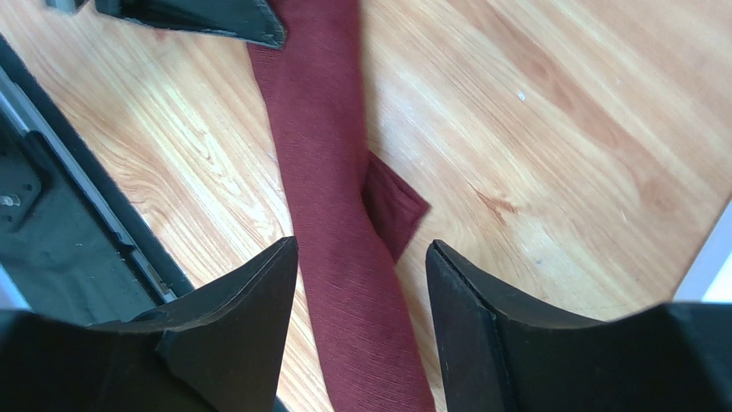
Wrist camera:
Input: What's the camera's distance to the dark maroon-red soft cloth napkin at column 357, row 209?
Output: I'd say 20.9 centimetres.
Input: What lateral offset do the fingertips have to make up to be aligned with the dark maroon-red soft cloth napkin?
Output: Approximately 0.2 centimetres to the left.
